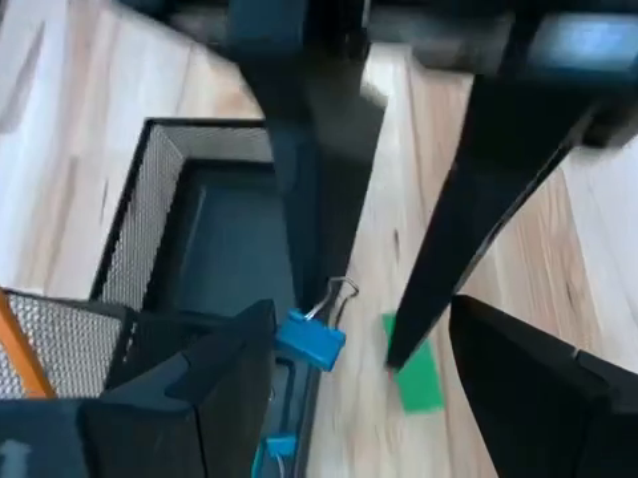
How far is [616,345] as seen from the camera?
20.1cm

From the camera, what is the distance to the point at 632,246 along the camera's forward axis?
0.215 m

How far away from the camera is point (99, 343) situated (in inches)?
7.11

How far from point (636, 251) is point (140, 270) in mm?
258

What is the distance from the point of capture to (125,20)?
33.1 centimetres

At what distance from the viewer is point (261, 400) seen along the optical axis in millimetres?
91

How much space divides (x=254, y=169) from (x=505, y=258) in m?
0.153

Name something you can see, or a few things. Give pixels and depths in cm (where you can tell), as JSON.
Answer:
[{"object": "green eraser", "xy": [415, 379], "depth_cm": 20.7}, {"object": "black mesh organizer", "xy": [165, 199]}]

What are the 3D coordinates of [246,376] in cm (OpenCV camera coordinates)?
(-1.3, 2.5, 7.9)

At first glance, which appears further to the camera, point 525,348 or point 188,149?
point 188,149

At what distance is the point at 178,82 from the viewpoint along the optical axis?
11.88 inches

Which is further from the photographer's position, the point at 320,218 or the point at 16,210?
the point at 16,210

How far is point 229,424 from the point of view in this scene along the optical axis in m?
0.071

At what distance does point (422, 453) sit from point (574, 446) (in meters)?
0.156

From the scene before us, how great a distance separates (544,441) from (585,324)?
16.8 centimetres

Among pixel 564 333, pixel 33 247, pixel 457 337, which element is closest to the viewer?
pixel 457 337

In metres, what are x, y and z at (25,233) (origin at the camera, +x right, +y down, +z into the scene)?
(-0.189, -0.004, 0.279)

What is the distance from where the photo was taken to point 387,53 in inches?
11.05
